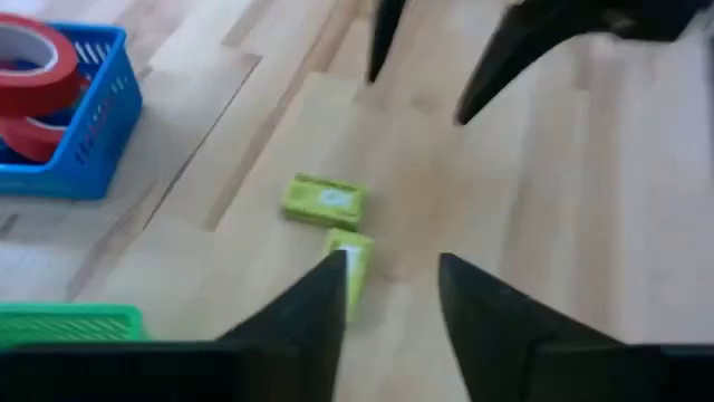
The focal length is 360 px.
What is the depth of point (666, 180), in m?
0.248
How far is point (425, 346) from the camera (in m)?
0.198
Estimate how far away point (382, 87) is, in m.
0.285
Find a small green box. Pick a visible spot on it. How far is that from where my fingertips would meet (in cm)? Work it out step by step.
Where the fingertips would meet: pixel (393, 266), depth ≈ 11.0 cm
Small green box: pixel (324, 202), depth ≈ 22.1 cm
Forward = object depth − fingertip depth = 22.1 − 11.0 = 11.1 cm
Right of the fingertips ≈ -3.2 cm
Down from the fingertips ≈ -2.0 cm
Distance = √(forward² + right² + down²) = √(11.1² + (-3.2)² + (-2.0)²) = 11.7 cm
